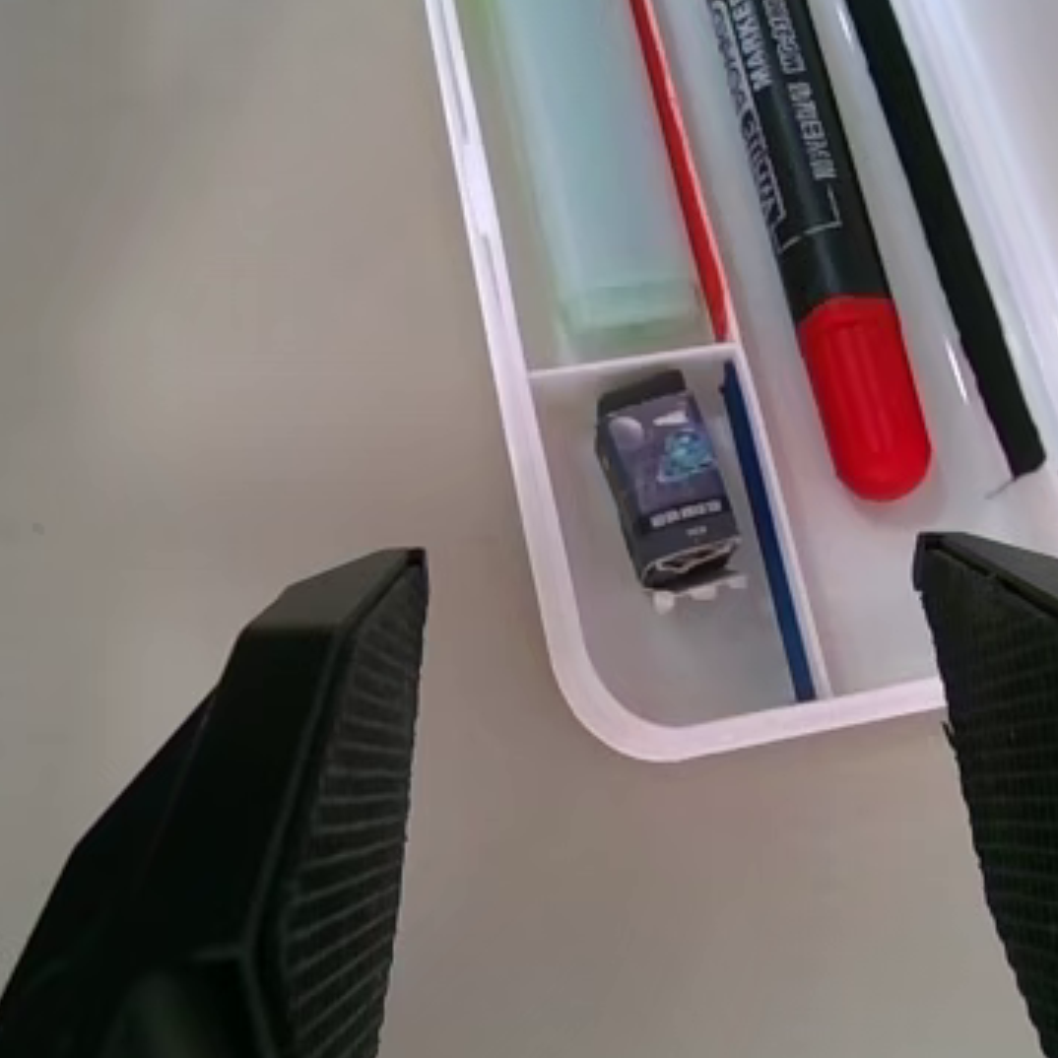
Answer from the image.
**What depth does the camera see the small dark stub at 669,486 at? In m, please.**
The small dark stub at 669,486 is at a depth of 0.193 meters.

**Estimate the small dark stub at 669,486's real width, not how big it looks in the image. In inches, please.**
Side to side, the width of the small dark stub at 669,486 is about 0.7 inches.

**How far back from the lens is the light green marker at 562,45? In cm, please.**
Along the camera's viewing axis, the light green marker at 562,45 is 22.5 centimeters out.

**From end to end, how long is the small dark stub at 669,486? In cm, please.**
Judging from the image, the small dark stub at 669,486 is about 3.5 centimeters long.

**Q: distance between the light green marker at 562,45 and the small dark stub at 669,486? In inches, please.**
distance from the light green marker at 562,45 to the small dark stub at 669,486 is roughly 3.7 inches

